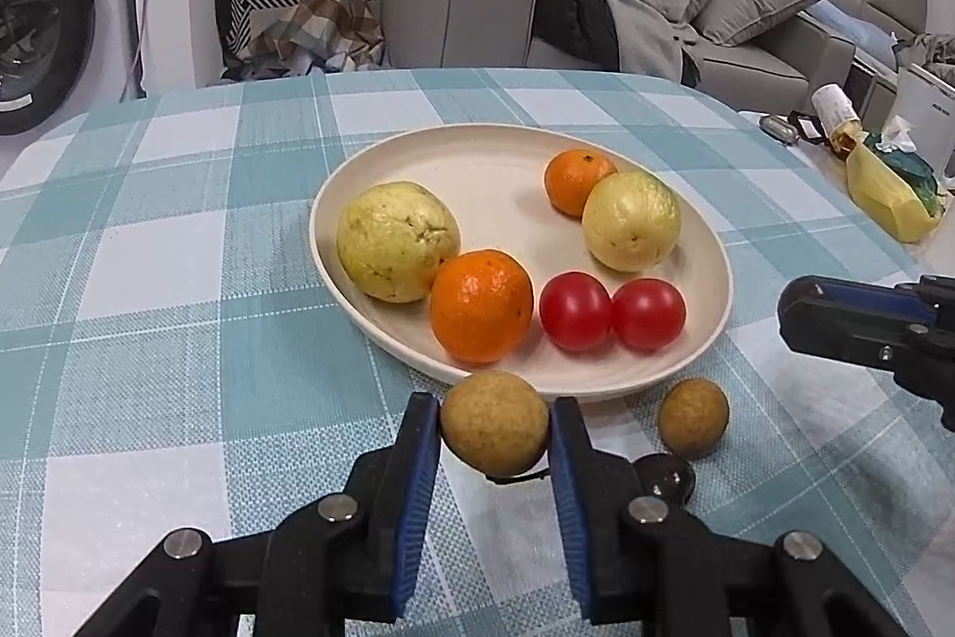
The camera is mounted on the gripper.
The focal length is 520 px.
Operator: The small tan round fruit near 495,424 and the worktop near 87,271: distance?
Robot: 0.227 meters.
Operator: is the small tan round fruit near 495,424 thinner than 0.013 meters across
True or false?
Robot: False.
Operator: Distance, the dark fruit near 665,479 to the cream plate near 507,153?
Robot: 0.217 meters.
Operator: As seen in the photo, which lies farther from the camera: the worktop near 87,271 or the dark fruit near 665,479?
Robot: The worktop.
